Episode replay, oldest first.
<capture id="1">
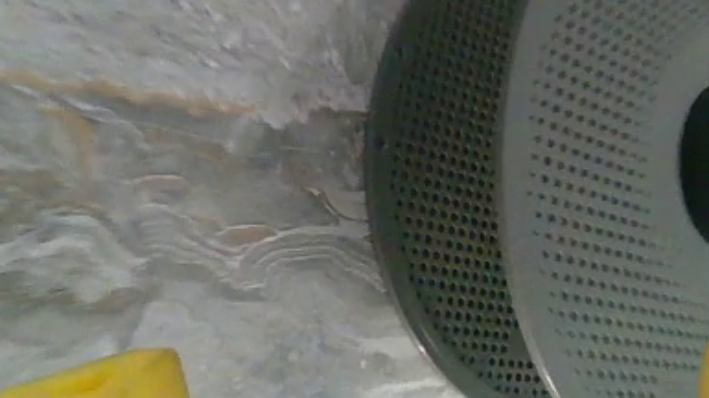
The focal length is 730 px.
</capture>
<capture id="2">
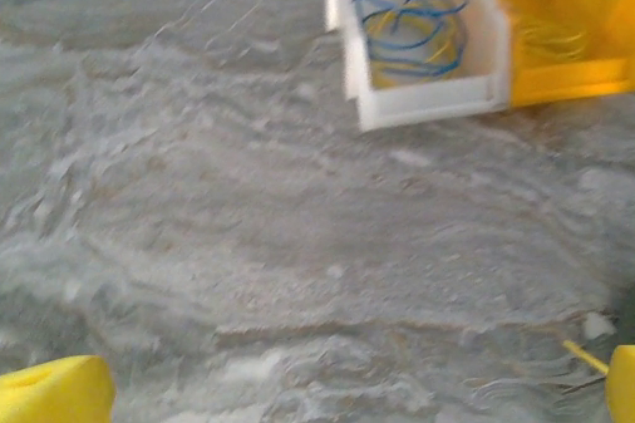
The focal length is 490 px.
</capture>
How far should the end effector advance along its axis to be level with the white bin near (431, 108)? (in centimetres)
30.4
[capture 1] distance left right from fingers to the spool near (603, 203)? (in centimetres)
right by 4.5
